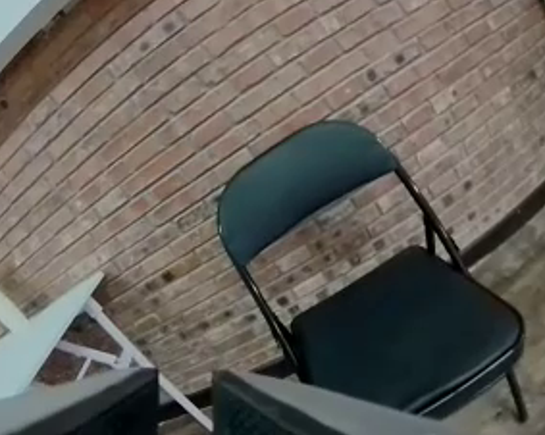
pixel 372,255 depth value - 0.973 metres.
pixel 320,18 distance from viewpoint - 0.722 metres.
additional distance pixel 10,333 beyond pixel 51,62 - 0.204 metres.
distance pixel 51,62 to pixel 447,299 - 1.126 metres.
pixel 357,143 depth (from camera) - 0.662 metres.
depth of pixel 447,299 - 0.564 metres.
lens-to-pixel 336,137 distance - 0.665 metres.
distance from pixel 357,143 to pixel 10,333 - 1.377 metres.
